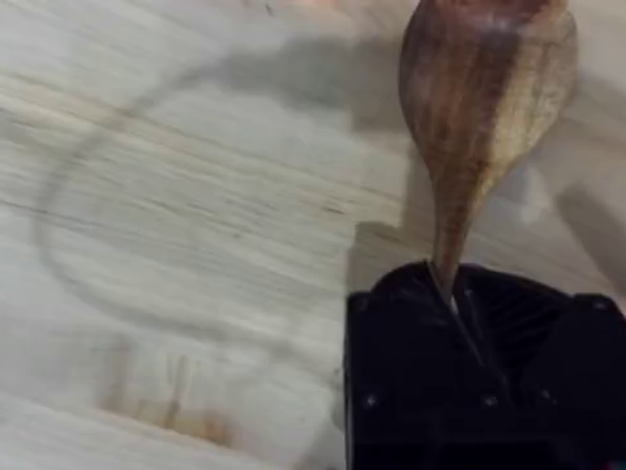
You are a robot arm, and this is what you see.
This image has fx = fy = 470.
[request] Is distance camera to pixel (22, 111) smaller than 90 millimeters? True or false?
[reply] False
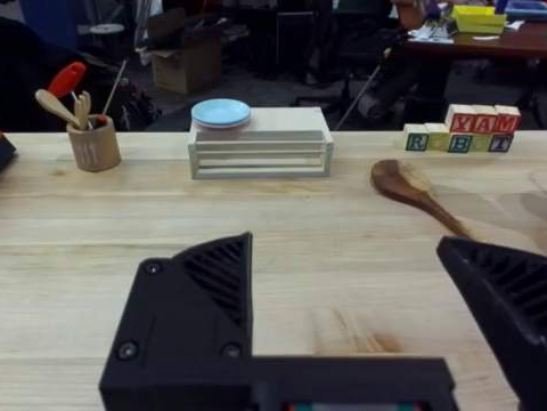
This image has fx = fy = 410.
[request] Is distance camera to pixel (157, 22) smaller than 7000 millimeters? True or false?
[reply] True
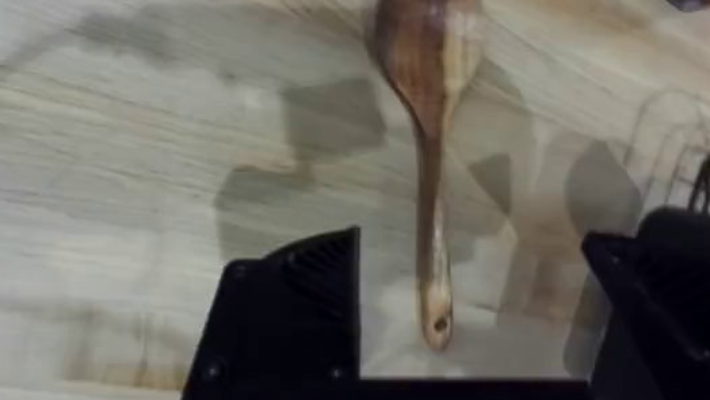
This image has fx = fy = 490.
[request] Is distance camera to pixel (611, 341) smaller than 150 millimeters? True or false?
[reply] False
